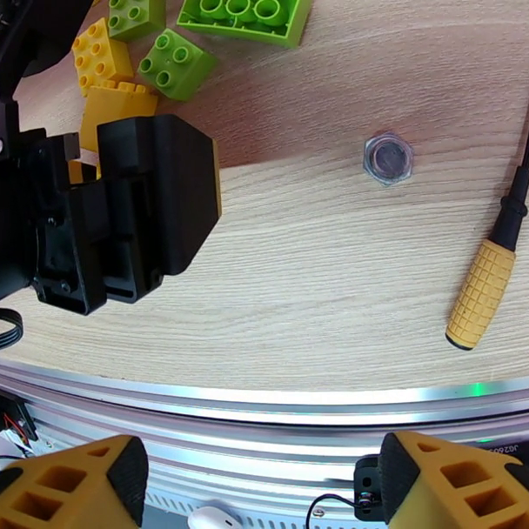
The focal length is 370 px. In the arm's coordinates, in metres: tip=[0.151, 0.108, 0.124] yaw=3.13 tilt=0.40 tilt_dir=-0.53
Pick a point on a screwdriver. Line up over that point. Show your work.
Screwdriver: pixel (498, 252)
Spot straight below the gripper: (337, 306)
Error right in the image ≈ 0.081 m
Error up in the image ≈ 0.041 m
Image right, in the arm's axes = (cos(yaw), sin(yaw)) = (cos(3.13), sin(3.13)) = (-1.000, 0.012)
Image up, in the arm's axes = (-sin(yaw), cos(yaw)) = (-0.012, -1.000)
Move = error right · image right + error up · image up = 0.081 · (-1.000, 0.012) + 0.041 · (-0.012, -1.000) = (-0.081, -0.040) m
Target = tip + move = (0.151, 0.108) + (-0.081, -0.040) = (0.070, 0.068) m
Length of the move = √((-0.081)² + (-0.040)²) = 0.090 m
Lined up before moving (within 0.02 m)? 0.090 ≥ 0.02, so no
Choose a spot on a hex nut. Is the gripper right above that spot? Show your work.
Hex nut: pixel (388, 158)
Spot straight below the gripper: (337, 306)
Error right in the image ≈ 0.024 m
Error up in the image ≈ 0.078 m
Image right, in the arm's axes = (cos(yaw), sin(yaw)) = (cos(3.13), sin(3.13)) = (-1.000, 0.012)
Image up, in the arm's axes = (-sin(yaw), cos(yaw)) = (-0.012, -1.000)
Move = error right · image right + error up · image up = 0.024 · (-1.000, 0.012) + 0.078 · (-0.012, -1.000) = (-0.025, -0.078) m
Target = tip + move = (0.151, 0.108) + (-0.025, -0.078) = (0.126, 0.030) m
Length of the move = √((-0.025)² + (-0.078)²) = 0.082 m
Lined up (within 0.02 m)? 0.082 ≥ 0.02, so no
